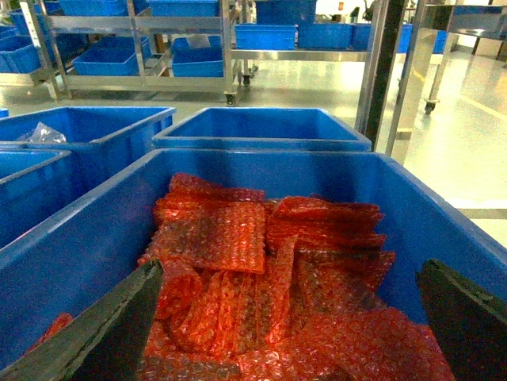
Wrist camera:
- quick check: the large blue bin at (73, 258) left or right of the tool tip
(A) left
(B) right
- A
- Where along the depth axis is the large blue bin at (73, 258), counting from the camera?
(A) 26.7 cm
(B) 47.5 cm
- A
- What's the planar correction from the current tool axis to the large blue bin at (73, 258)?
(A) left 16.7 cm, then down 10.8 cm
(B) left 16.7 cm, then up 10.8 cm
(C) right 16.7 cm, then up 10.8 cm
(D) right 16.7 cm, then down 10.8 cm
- A
